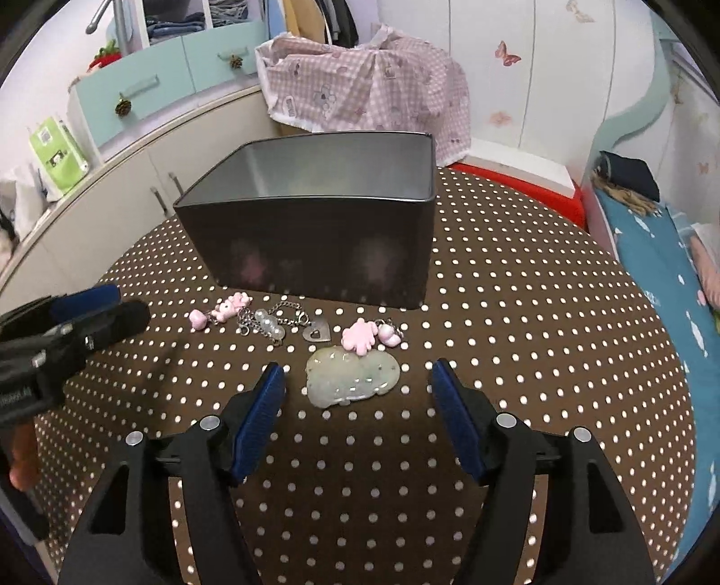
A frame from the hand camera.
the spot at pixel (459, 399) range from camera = 8.5cm
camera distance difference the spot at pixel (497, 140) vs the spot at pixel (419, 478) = 101.4cm
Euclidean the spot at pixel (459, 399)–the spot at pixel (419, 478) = 4.4cm
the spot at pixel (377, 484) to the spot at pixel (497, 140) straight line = 152.6cm
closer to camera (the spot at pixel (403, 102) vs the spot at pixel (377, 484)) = The spot at pixel (377, 484)
